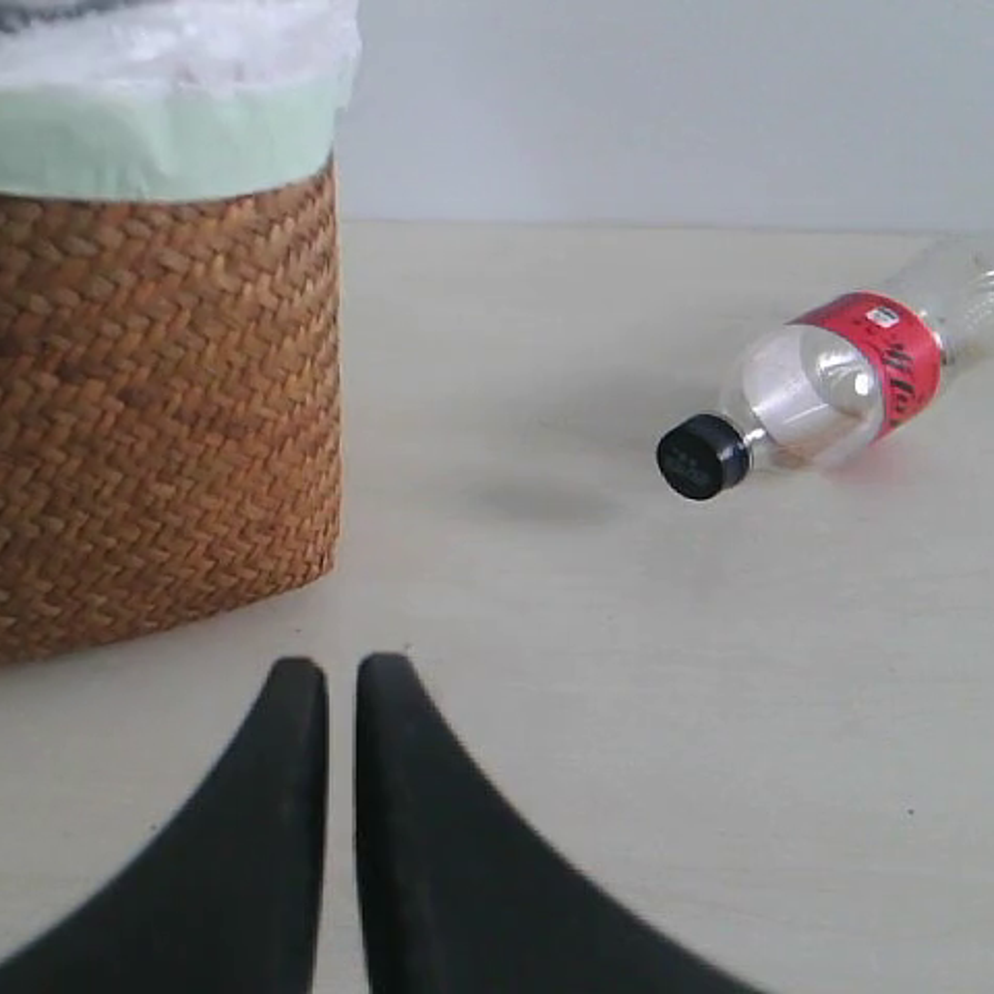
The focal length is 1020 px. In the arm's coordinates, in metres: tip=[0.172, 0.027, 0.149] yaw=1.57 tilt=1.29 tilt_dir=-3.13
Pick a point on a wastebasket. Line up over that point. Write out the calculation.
Wastebasket: at (23, 396)
Spot straight below the gripper: below the image
Gap right in the image: about -0.084 m
Gap up in the image: about 0.146 m
Image right, in the arm's axes = (cos(yaw), sin(yaw)) = (cos(1.57), sin(1.57)) = (0.001, 1.000)
Image up, in the arm's axes = (-sin(yaw), cos(yaw)) = (-1.000, 0.001)
Move = gap right * image right + gap up * image up = -0.084 * (0.001, 1.000) + 0.146 * (-1.000, 0.001) = (-0.146, -0.084) m
Goal = tip + move = (0.172, 0.027) + (-0.146, -0.084) = (0.026, -0.057) m
Length of the move = sqrt((-0.146)^2 + (-0.084)^2) = 0.168 m
Lined up already (within 0.02 m)? 0.168 >= 0.02, so no
